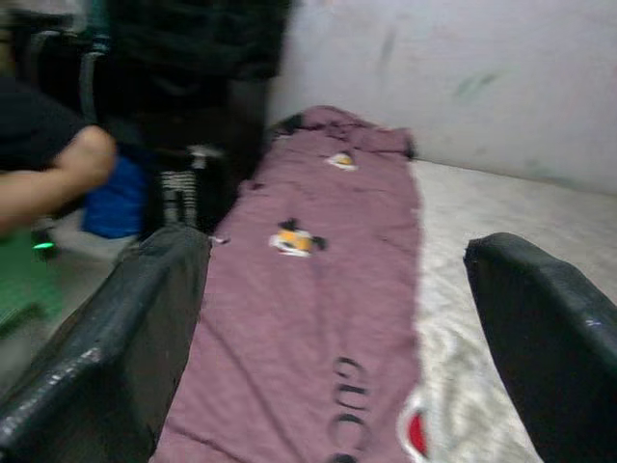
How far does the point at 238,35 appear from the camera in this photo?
99.7 centimetres

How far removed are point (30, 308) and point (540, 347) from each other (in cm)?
122.5

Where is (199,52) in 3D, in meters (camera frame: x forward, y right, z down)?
(1.019, -0.293, -0.463)

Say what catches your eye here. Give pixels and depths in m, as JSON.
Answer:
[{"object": "blanket", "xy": [308, 290], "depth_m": 0.685}]

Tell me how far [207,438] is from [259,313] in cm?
21.9

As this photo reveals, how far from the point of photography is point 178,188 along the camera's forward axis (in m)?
1.277

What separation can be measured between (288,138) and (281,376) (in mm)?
970

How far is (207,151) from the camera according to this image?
122.0cm

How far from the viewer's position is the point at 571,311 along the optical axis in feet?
0.210

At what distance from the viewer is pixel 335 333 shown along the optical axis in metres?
0.595

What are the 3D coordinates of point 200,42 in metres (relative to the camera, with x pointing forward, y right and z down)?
(1.011, -0.288, -0.485)

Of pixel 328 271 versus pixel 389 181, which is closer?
pixel 328 271

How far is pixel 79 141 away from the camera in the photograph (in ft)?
2.732

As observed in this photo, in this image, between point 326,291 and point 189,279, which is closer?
point 189,279

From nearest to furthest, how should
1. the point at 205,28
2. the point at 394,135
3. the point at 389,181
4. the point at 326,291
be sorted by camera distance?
the point at 326,291, the point at 205,28, the point at 389,181, the point at 394,135

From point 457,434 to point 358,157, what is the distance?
0.891 metres

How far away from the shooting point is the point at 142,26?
102.8cm

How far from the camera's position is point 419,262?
2.792ft
